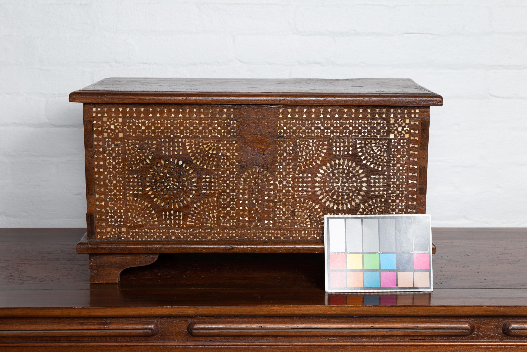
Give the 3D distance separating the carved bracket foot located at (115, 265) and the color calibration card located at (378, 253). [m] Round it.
Estimated: 0.5 m.

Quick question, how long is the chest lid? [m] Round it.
I make the chest lid about 0.6 m.

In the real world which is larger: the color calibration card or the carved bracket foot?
I'd go with the color calibration card.

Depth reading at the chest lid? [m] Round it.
That's 1.2 m.

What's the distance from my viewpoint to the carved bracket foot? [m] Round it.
1.2 m.

